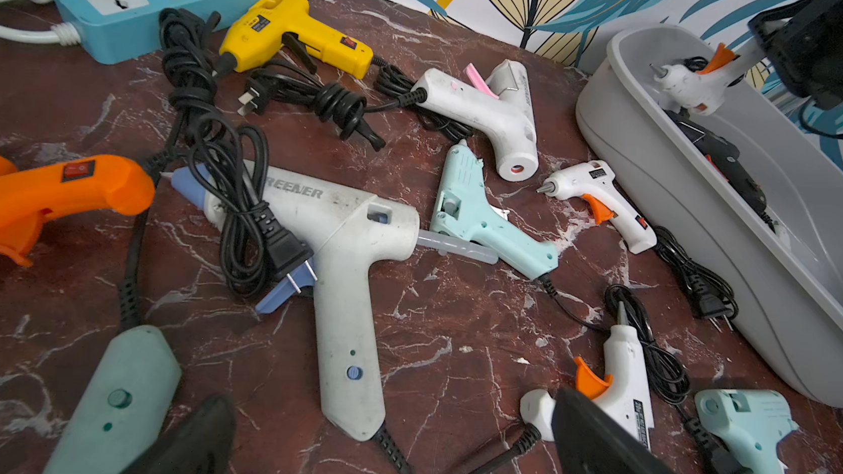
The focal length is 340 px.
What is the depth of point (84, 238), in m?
0.201
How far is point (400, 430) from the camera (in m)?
0.214
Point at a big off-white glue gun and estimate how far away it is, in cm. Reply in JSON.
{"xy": [355, 229], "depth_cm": 22.4}
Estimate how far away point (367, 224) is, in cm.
22.8
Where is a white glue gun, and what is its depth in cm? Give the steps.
Location: (583, 181)
Edges: (559, 169), (651, 228)
Apparent size = √((651 - 559)² + (228 - 169)²) = 109 px
Actual size ≈ 12.0 cm
Distance = focal length × actual size / apparent size = 340 × 12.0 / 109 = 37.4 cm
